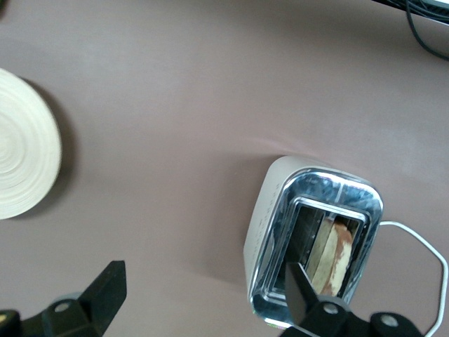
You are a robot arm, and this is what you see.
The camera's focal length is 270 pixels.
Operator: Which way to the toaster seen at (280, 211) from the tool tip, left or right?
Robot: Right
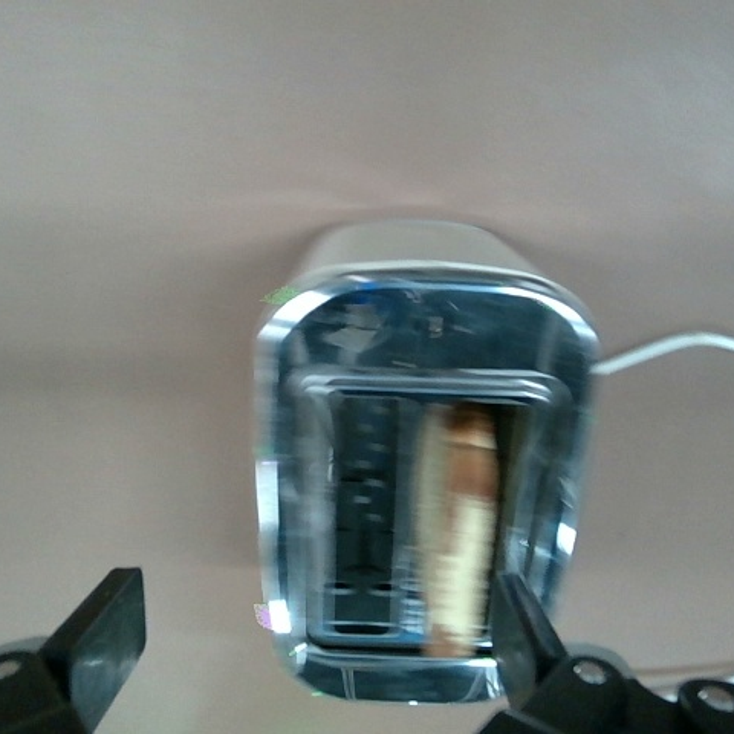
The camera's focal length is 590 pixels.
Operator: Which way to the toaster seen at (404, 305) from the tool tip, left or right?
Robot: Right
